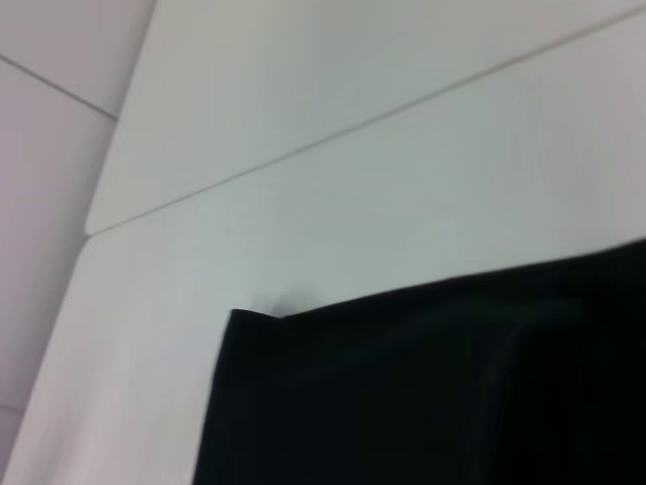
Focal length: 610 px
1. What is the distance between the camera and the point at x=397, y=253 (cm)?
Looks like 35.9 cm.
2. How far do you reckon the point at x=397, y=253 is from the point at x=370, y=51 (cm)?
18.1 cm
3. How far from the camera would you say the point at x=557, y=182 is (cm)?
It's roughly 30.0 cm from the lens.
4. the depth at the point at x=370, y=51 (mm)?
Looks like 460 mm.
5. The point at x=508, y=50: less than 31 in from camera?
yes
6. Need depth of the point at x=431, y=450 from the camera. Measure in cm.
Around 28.7 cm.
